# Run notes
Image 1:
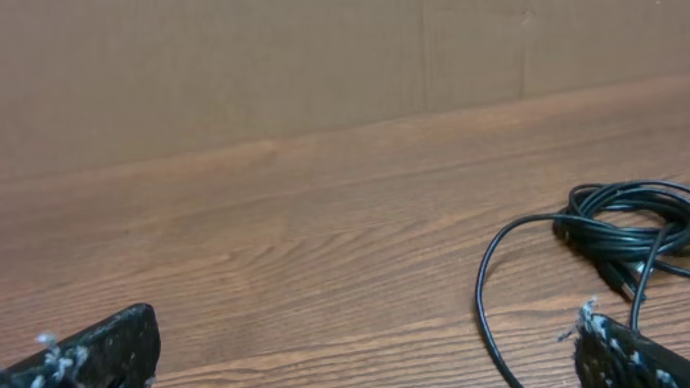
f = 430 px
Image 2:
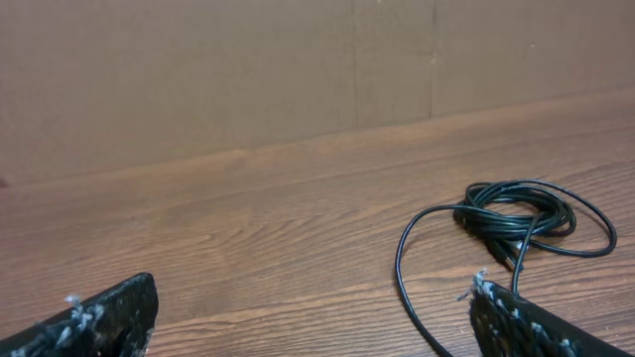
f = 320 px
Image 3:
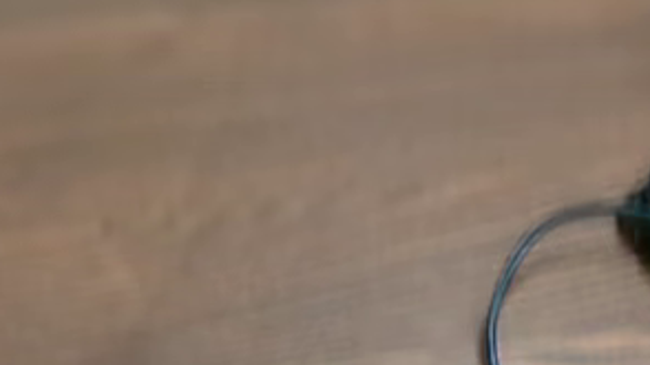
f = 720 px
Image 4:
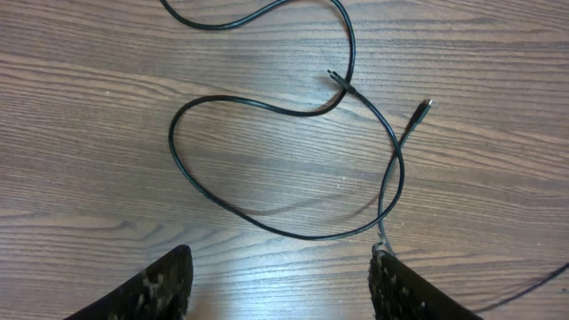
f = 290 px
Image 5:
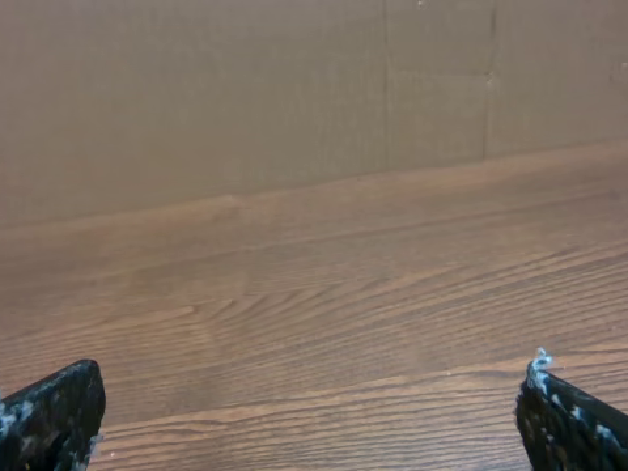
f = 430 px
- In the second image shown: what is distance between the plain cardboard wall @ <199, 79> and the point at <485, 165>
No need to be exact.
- 19 inches
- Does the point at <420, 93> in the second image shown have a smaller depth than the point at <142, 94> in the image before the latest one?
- no
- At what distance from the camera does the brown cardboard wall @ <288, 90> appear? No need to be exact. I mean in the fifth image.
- 22 inches
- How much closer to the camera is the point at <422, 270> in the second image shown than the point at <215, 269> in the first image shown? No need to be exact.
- 3 inches
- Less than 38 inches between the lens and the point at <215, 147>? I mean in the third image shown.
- yes
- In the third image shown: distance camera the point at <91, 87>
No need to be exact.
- 21 inches
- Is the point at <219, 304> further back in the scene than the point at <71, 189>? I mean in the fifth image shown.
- no
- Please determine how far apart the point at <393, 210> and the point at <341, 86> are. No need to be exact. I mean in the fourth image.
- 6 inches
